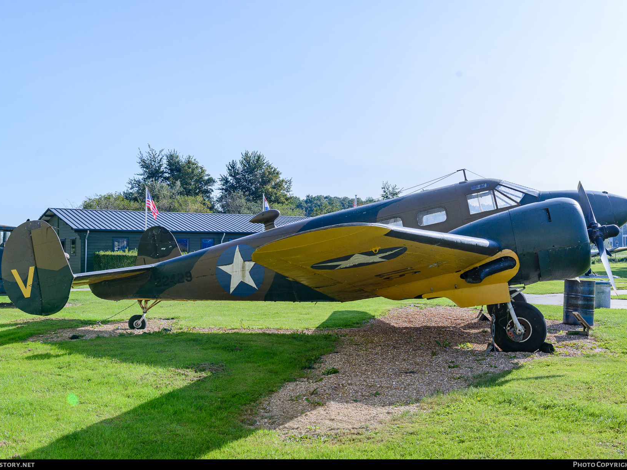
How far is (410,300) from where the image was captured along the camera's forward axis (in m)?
17.4

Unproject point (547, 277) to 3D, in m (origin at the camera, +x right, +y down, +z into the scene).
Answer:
(4.14, 0.75, 7.06)

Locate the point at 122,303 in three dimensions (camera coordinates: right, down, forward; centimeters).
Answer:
(-812, 292, 1737)

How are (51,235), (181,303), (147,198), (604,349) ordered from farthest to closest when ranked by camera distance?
(147,198), (181,303), (51,235), (604,349)

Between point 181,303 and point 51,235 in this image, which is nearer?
point 51,235

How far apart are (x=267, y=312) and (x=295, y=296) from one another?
4.99 m

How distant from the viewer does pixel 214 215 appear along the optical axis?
1412 inches

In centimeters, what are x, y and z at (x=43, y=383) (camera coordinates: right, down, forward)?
(-381, 210, 577)

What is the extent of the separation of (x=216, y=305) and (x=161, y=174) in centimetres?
5346

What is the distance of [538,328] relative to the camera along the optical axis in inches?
277

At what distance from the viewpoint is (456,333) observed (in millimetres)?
9419

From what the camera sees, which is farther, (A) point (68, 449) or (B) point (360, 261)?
(B) point (360, 261)

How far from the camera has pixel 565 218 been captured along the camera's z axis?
685 cm

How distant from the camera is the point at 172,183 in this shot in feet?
203

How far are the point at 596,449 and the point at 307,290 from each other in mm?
6001

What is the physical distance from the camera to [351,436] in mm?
3932

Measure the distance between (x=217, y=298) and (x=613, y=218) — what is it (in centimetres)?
882

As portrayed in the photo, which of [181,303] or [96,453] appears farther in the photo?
[181,303]

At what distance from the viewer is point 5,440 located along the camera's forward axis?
397 cm

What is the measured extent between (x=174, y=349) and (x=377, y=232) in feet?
16.9

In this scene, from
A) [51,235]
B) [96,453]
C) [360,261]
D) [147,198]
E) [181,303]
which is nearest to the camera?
[96,453]

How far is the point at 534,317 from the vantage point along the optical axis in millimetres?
7080

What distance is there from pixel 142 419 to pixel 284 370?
8.20 ft
